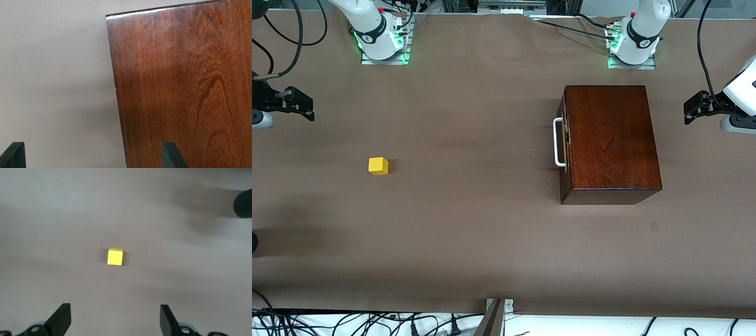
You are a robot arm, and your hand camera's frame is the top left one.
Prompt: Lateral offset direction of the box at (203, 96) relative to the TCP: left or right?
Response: right

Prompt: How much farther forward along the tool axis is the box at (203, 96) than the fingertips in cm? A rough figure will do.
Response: 19 centimetres

